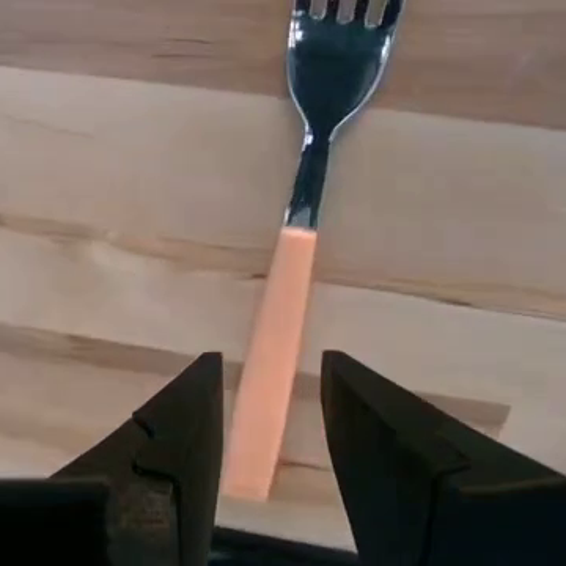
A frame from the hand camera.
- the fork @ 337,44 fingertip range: 8.2 centimetres
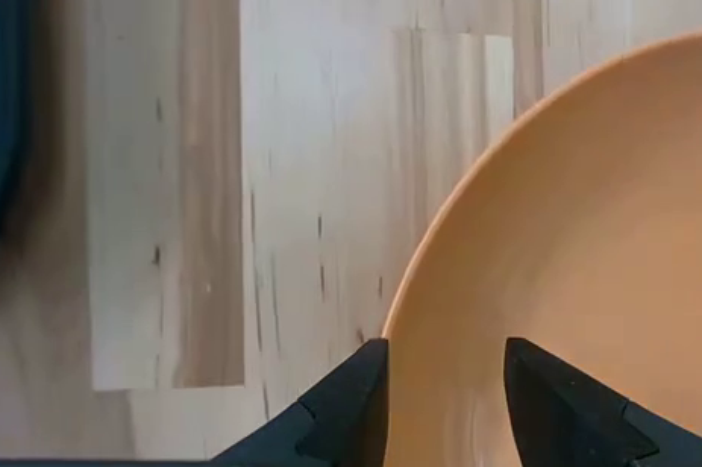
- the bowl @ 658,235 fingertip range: 10.3 centimetres
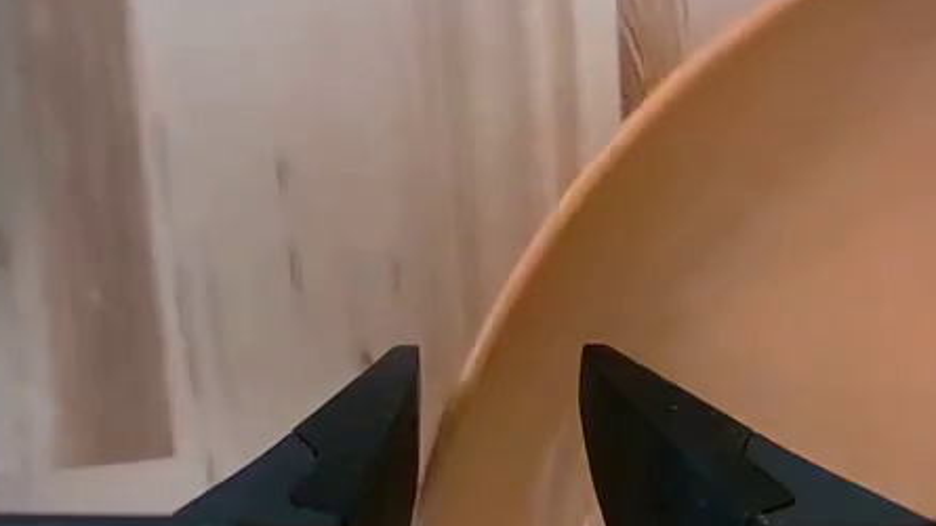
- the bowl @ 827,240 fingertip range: 7.7 centimetres
